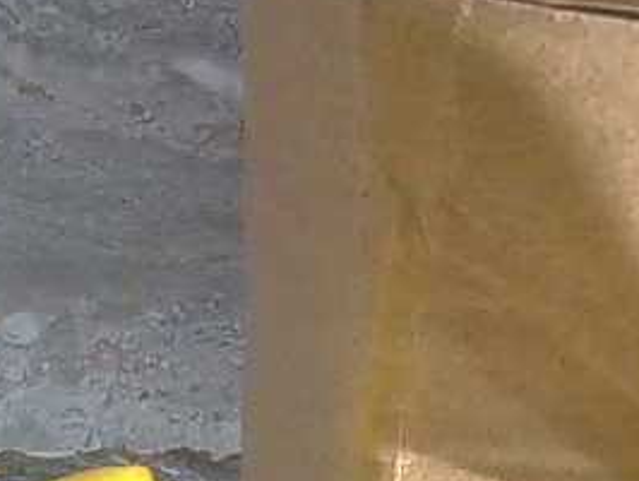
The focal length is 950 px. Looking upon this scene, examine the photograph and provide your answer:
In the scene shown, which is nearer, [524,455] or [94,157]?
[524,455]

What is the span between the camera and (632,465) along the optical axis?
3.54 inches

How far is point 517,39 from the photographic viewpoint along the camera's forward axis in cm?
6.6

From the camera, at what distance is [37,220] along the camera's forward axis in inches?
11.60

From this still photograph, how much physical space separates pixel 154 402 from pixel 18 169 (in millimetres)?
85

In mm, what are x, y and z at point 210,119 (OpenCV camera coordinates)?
(-38, -43, 332)

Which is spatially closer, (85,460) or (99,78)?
(85,460)

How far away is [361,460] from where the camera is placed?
96 millimetres

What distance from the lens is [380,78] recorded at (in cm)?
7.2

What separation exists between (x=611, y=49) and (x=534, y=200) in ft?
0.046

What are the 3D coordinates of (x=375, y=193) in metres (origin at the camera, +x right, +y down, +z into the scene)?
(0.005, -0.004, 0.078)

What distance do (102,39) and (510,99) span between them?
0.285 m

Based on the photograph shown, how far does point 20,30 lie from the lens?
324 millimetres

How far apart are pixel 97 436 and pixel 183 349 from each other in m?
0.035

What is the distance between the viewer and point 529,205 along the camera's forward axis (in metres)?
0.074

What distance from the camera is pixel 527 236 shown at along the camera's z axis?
3.00 inches

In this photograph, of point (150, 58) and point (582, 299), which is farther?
point (150, 58)
